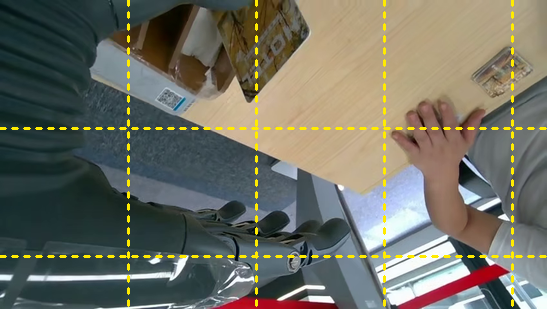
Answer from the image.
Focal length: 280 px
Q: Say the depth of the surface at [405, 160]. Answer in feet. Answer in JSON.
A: {"answer_ft": 1.8}
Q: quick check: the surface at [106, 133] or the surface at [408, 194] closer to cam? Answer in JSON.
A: {"answer": "surface at [106, 133]"}
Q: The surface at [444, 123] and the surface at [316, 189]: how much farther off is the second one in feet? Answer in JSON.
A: {"answer_ft": 3.1}
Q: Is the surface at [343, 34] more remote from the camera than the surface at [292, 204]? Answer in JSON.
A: {"answer": false}
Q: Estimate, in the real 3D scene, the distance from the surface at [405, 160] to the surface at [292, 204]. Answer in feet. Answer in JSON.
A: {"answer_ft": 5.2}
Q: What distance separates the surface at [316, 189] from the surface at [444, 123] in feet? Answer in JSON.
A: {"answer_ft": 3.2}
